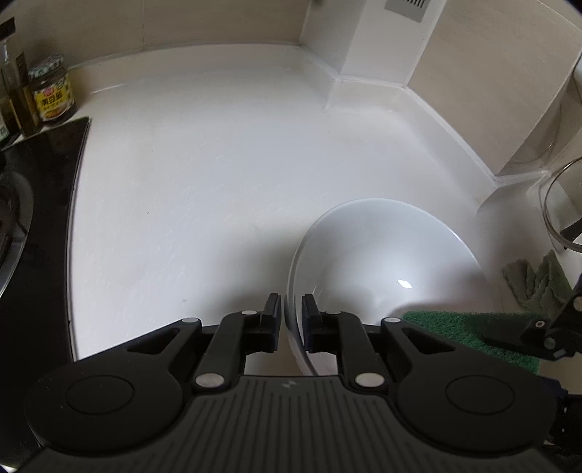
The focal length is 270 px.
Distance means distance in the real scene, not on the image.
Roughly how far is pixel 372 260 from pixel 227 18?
43.7cm

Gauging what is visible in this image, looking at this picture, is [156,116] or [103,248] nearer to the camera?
[103,248]

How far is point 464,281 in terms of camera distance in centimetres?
17.1

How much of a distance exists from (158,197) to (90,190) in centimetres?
8.5

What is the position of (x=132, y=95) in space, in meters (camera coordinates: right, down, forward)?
(-0.247, -0.219, 0.323)

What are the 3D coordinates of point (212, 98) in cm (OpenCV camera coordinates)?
(-11.7, -20.4, 34.8)

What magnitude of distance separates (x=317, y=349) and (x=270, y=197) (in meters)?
0.191

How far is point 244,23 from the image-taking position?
350 millimetres

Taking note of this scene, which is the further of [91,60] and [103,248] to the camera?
[91,60]

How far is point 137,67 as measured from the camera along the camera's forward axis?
0.325 m

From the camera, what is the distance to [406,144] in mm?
391

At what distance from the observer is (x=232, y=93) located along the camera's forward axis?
364 millimetres

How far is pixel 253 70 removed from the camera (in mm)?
420

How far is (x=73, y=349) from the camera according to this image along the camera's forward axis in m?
0.144

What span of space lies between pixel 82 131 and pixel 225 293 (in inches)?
11.82

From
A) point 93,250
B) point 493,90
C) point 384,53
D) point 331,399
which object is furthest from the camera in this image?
point 384,53

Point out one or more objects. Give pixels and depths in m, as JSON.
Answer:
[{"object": "white desk", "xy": [200, 182], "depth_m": 0.259}]

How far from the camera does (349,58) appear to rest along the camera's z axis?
33.4cm
